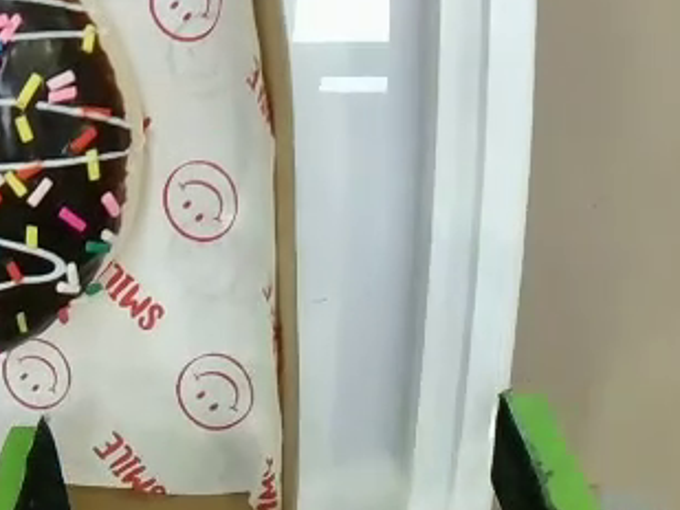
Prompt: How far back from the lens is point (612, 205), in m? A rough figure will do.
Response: 0.19 metres

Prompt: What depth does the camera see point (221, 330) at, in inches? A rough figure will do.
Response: 7 inches

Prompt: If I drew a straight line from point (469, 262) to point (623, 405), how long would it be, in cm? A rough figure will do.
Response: 7 centimetres

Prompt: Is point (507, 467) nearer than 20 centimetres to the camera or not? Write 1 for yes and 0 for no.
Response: 1

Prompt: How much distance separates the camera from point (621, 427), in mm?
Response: 203 millimetres

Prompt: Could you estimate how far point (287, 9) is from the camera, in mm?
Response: 163 millimetres

